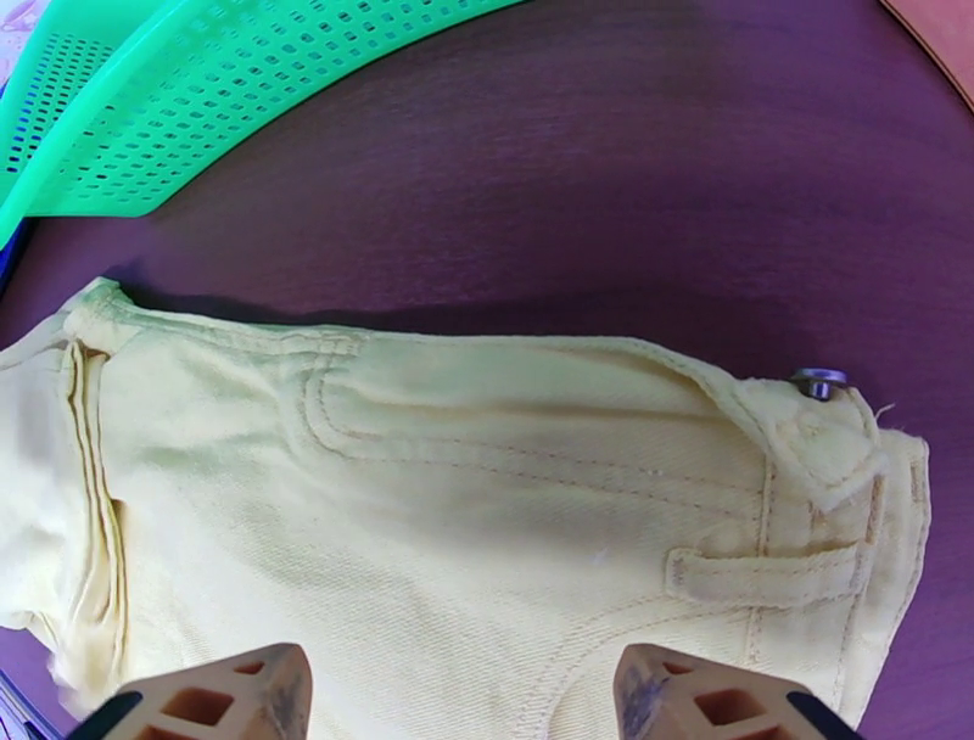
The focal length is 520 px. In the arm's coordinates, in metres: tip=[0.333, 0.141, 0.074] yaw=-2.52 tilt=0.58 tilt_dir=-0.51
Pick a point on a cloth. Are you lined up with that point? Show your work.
Cloth: at (471, 515)
Spot straight below the gripper: (534, 587)
Gap right in the picture ≈ -0.018 m
Gap up in the picture ≈ 0.020 m
Picture right, in the arm's axes = (cos(yaw), sin(yaw)) = (cos(-2.52), sin(-2.52)) = (-0.813, -0.582)
Picture up, in the arm's axes = (-sin(yaw), cos(yaw)) = (0.582, -0.813)
Move = gap right × picture right + gap up × picture up = -0.018 × (-0.813, -0.582) + 0.020 × (0.582, -0.813) = (0.026, -0.006) m
Goal = tip + move = (0.333, 0.141) + (0.026, -0.006) = (0.359, 0.135) m
Distance to move = √(0.026² + (-0.006)²) = 0.027 m
Lined up (within 0.02 m)? 0.027 ≥ 0.02, so no
